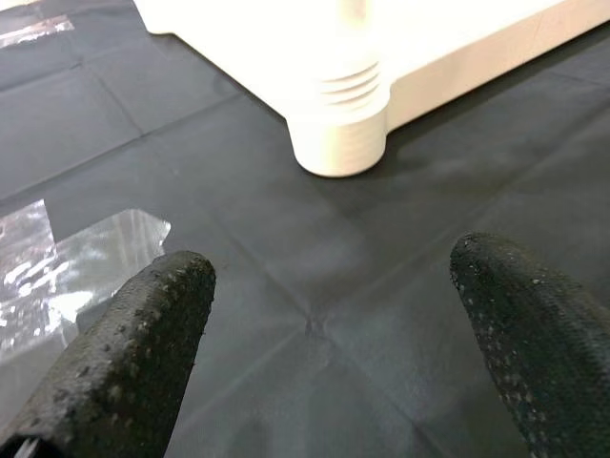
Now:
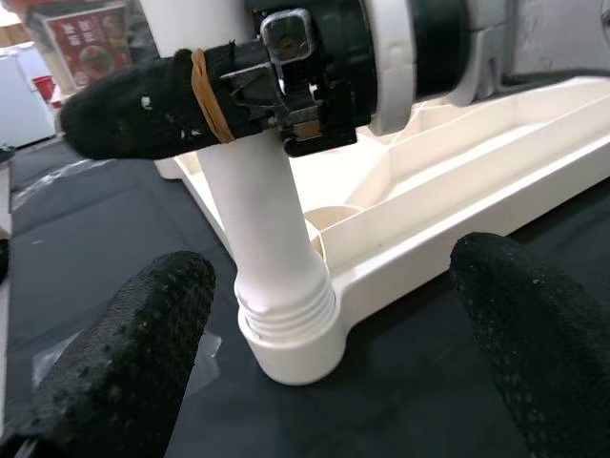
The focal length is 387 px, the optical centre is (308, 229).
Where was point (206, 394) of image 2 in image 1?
hidden
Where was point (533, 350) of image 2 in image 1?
on the gripper
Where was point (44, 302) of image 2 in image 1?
out of view
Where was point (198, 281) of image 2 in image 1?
on the gripper
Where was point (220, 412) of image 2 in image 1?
hidden
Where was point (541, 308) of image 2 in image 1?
on the gripper
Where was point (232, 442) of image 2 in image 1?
hidden
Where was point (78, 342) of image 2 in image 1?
on the gripper
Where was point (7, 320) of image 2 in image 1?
out of view
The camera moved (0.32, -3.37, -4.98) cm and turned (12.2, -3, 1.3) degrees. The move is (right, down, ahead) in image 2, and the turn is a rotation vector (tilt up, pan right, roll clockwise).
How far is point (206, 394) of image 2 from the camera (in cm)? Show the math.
In image 1: hidden, so can't triangulate
Estimated depth: about 22.7 cm
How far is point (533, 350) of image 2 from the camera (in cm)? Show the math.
In image 1: it moves with the camera, so can't triangulate
Estimated depth: about 6.6 cm
